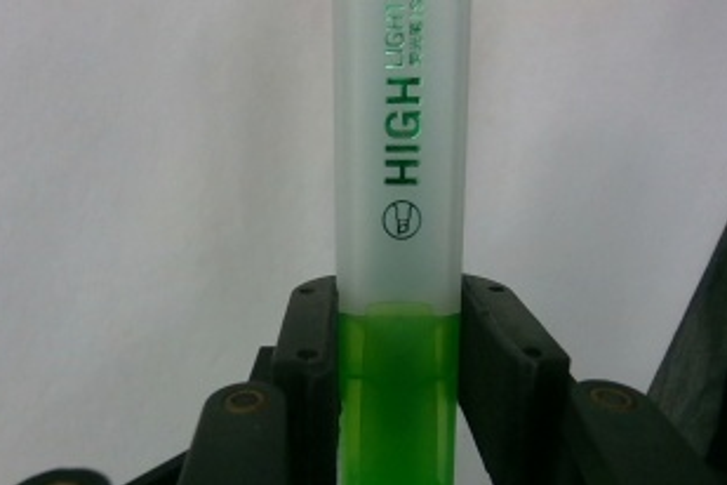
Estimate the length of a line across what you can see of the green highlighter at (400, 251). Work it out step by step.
True span ≈ 2.0 cm
Edge pixels: (337, 251), (459, 251)
Span in pixels = 459 - 337 = 122 px
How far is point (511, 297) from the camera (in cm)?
9.0
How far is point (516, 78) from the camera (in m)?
0.151
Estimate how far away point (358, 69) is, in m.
0.078
